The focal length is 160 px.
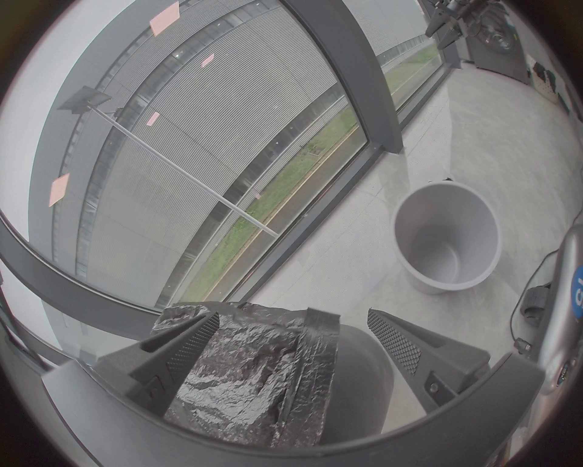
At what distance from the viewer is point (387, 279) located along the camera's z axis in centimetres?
45.0

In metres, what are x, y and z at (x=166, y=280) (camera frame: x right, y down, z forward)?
(-0.570, 0.210, 0.590)

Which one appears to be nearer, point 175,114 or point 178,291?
point 175,114

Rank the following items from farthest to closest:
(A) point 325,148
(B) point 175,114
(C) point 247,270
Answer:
(C) point 247,270
(A) point 325,148
(B) point 175,114

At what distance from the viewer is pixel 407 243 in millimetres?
369

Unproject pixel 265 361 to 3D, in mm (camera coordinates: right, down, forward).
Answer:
(-18, 88, 91)

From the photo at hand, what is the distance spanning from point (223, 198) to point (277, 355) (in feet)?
1.833

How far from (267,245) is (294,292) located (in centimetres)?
25.5

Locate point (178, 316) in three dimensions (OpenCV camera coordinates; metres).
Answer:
(-0.118, 0.085, 0.132)

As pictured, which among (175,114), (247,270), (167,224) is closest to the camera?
(175,114)

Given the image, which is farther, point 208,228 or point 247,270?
point 247,270

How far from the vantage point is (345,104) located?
54.6cm

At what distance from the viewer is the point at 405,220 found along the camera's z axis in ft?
1.021

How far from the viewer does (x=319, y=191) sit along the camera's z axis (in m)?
0.727

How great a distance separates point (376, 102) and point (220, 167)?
638mm

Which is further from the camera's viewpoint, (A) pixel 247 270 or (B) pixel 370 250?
(A) pixel 247 270

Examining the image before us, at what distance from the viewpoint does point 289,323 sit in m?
0.113

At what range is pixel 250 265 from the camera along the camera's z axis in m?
0.771

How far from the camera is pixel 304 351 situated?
0.089 metres

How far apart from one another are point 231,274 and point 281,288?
0.856ft

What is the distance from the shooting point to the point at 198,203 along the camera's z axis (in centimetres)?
51.3

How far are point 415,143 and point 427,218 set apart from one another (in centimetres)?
52.1

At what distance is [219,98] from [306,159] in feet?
1.284
